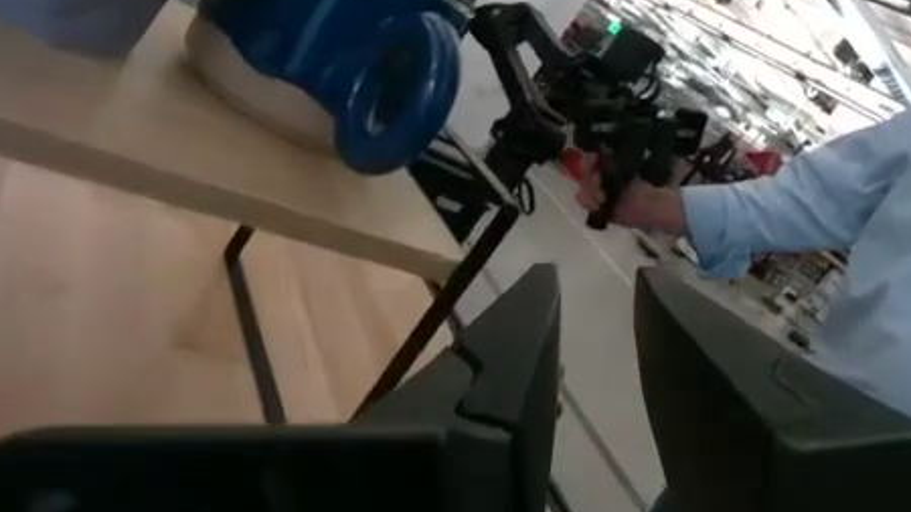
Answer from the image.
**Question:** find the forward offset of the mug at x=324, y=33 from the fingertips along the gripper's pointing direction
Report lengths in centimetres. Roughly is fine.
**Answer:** The mug at x=324, y=33: 18 centimetres.

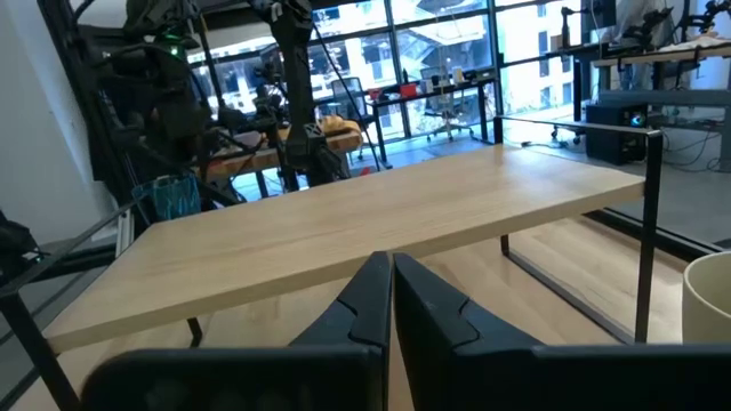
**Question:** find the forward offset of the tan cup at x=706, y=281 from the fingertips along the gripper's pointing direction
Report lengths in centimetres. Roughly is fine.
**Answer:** The tan cup at x=706, y=281: 8 centimetres.

